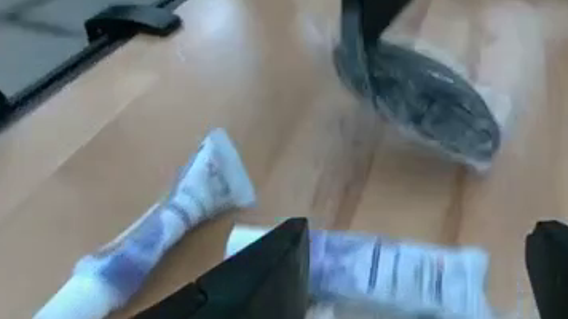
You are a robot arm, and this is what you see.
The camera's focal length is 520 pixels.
Query: Distance of the disc at 429,101 from the lens?
Result: Roughly 23.6cm.
Query: Depth reading at point 560,173?
Result: Roughly 25.1cm.
Query: From the camera's point of view, how much farther is point 246,102 than point 417,271?
Result: Roughly 11.4cm.
Query: Which of point 149,286 and point 128,198 is at the greater distance from the camera?
Result: Point 128,198.
